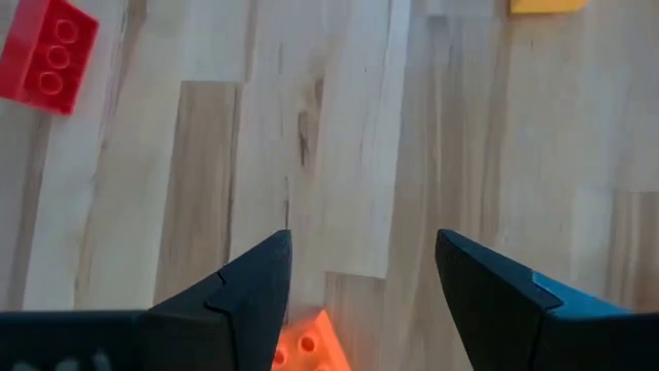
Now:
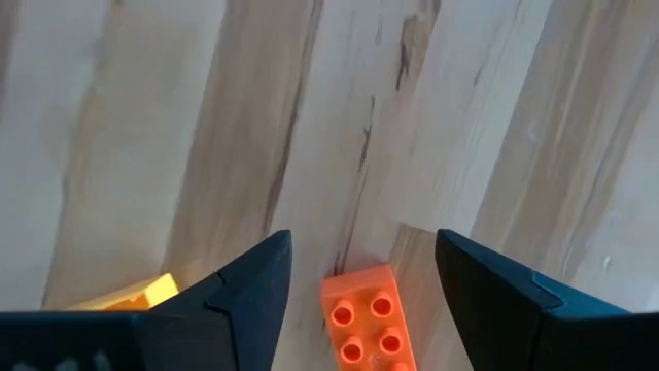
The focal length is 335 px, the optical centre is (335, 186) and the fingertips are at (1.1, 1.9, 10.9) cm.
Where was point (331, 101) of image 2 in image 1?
[255, 185]
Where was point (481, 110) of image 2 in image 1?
[370, 167]
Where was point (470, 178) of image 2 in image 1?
[374, 225]
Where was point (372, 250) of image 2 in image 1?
[308, 301]
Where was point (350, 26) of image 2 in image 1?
[260, 128]
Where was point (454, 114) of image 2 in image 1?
[350, 175]
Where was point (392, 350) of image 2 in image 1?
out of view
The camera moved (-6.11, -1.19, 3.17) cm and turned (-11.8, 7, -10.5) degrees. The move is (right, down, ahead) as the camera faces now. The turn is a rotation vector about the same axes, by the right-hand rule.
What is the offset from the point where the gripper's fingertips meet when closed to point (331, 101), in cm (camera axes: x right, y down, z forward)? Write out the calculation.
Same point in image 1: (255, 185)
Lens distortion: small
Corrected for the turn = (255, 185) rotated by (11.8, -7, 10.5) degrees = (216, 94)
Parallax in x = 216 − 331 = -115 px
Pixels from centre = 216 − 335 = -119 px
Depth = (focal length × move right − pixels from centre × move ahead) / parallax = (335 × (-6.11) − (-119) × 3.17) / (-115) = (-2046.85 − (-377.23)) / (-115) = -1669.62 / (-115) = 14.5 cm
Right of the camera = (x − centre x) × depth / focal length = (331 − 335) × 14.5 / 335 = -0.2 cm
Down from the camera = (y − centre y) × depth / focal length = (101 − 186) × 14.5 / 335 = -3.7 cm
From the fingertips = (right, down, depth) − fingertips = (-0.2, -3.7, 14.5) − (1.1, 1.9, 10.9) = (-1.3, -5.6, 3.6) cm
Between the fingers? no
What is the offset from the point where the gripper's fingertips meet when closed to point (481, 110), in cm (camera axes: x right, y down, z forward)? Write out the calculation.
Same point in image 1: (370, 167)
Lens distortion: small
Corrected for the turn = (370, 167) rotated by (11.8, -7, 10.5) degrees = (339, 100)
Parallax in x = 339 − 481 = -142 px
Pixels from centre = 339 − 335 = 4 px
Depth = (focal length × move right − pixels from centre × move ahead) / parallax = (335 × (-6.11) − 4 × 3.17) / (-142) = (-2046.85 − 12.68) / (-142) = -2059.53 / (-142) = 14.5 cm
Right of the camera = (x − centre x) × depth / focal length = (481 − 335) × 14.5 / 335 = 6.3 cm
Down from the camera = (y − centre y) × depth / focal length = (110 − 186) × 14.5 / 335 = -3.3 cm
From the fingertips = (right, down, depth) − fingertips = (6.3, -3.3, 14.5) − (1.1, 1.9, 10.9) = (5.2, -5.2, 3.6) cm
Between the fingers? no
